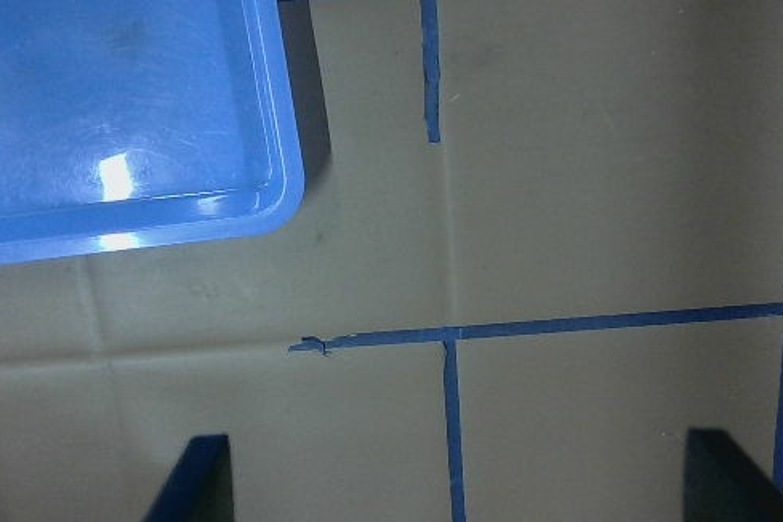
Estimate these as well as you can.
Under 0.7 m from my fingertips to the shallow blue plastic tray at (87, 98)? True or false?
true
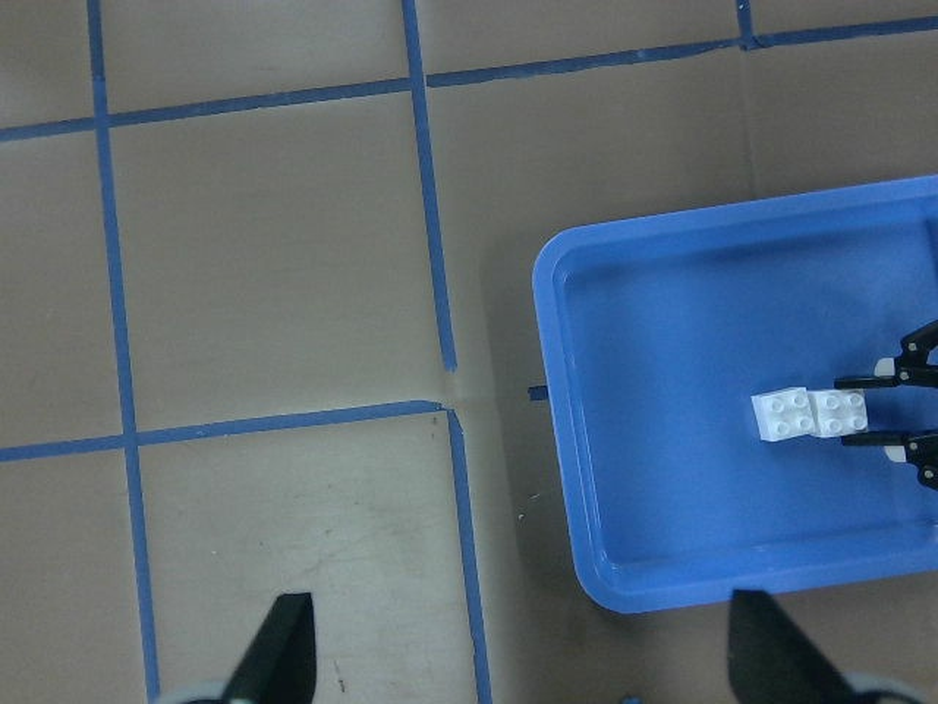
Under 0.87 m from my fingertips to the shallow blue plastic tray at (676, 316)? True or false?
true
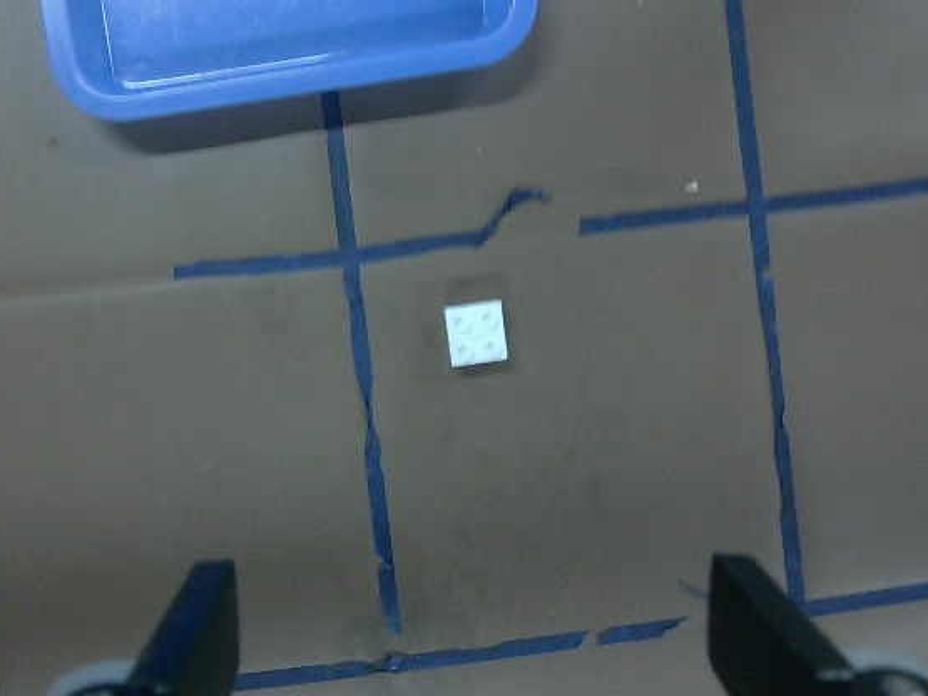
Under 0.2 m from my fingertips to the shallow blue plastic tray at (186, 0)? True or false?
false
